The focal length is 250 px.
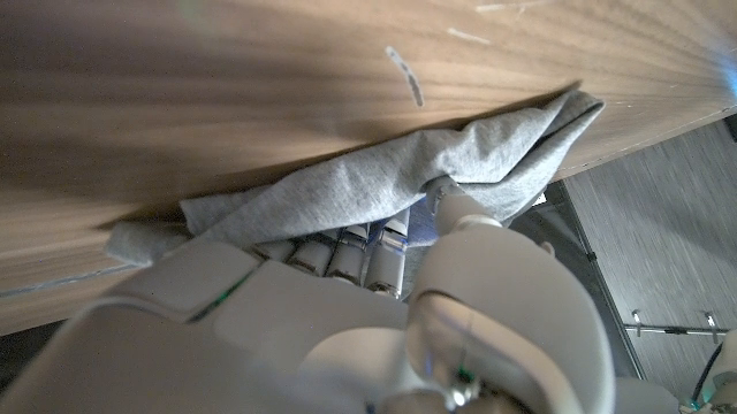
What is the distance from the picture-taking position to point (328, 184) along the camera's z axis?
10.0cm

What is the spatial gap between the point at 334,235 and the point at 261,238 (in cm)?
3.0

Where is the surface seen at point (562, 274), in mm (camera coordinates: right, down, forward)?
(46, 13, 59)

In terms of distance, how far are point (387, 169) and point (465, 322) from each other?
65mm

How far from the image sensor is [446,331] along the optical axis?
5.0 centimetres

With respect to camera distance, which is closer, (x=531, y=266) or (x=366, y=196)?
(x=531, y=266)

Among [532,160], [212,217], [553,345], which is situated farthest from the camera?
[532,160]

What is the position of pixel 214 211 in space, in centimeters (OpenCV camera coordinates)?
(-5.7, -0.1, 9.7)

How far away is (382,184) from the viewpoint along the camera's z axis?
0.339ft

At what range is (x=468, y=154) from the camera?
0.114 meters

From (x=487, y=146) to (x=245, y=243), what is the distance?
0.111 meters

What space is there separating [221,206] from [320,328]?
6.4cm

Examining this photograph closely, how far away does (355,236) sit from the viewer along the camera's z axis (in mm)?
116

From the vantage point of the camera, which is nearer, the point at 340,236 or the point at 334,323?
the point at 334,323

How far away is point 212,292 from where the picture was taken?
0.203ft

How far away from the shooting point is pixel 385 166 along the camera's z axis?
103 millimetres

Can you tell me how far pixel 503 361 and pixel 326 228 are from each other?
73 mm

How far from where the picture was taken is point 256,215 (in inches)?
3.79

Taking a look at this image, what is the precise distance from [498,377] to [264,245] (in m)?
0.082

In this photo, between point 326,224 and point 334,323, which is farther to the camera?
point 326,224

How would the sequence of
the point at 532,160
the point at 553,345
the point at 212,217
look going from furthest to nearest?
the point at 532,160, the point at 212,217, the point at 553,345

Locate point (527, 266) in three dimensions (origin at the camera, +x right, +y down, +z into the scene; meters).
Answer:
(0.038, 0.011, 0.059)

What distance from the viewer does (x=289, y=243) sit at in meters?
0.104
